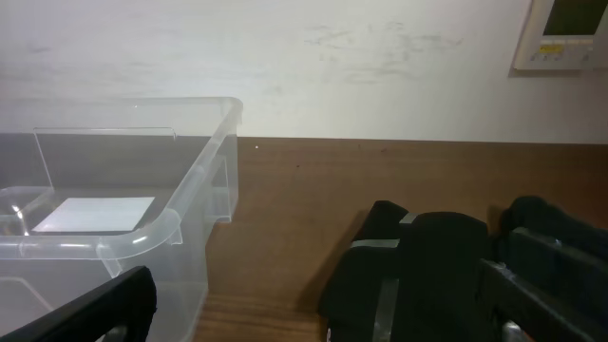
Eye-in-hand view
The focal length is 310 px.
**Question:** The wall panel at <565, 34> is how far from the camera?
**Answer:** approx. 49.0 centimetres

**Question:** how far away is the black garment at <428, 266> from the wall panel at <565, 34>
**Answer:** approx. 49.2 centimetres

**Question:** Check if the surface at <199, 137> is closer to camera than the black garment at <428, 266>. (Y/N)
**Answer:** N

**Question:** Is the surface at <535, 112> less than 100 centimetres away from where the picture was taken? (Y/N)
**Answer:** Y

